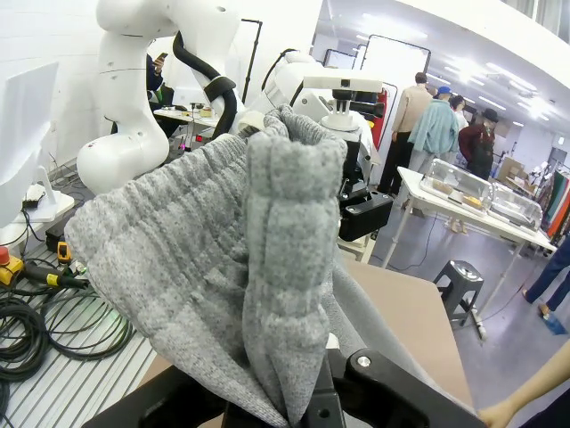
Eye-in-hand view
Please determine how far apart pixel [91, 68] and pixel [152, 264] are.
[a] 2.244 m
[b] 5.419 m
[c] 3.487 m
[c] 3.487 m
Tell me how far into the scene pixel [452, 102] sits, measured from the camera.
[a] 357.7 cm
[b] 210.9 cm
[a] 357.7 cm
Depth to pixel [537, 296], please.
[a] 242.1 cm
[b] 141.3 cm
[a] 242.1 cm
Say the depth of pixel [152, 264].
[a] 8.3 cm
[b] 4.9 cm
[a] 8.3 cm
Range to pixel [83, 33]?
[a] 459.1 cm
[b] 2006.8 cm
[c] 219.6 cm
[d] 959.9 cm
[c] 219.6 cm
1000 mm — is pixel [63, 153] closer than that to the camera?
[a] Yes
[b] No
[b] No
